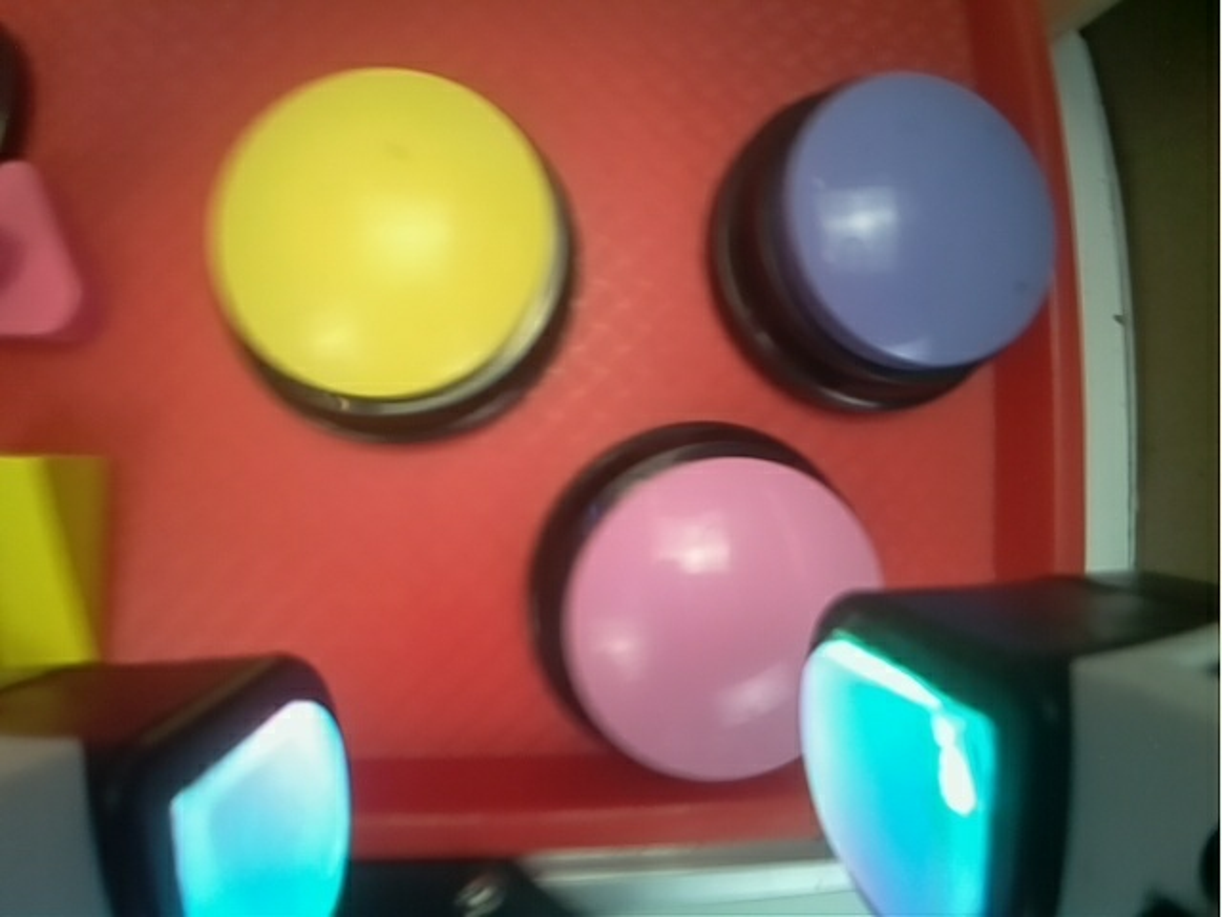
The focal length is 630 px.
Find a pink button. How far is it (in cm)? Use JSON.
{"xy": [701, 581], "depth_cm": 13.4}
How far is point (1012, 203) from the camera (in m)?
0.14
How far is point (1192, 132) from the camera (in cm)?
16.4
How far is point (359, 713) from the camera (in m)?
0.16
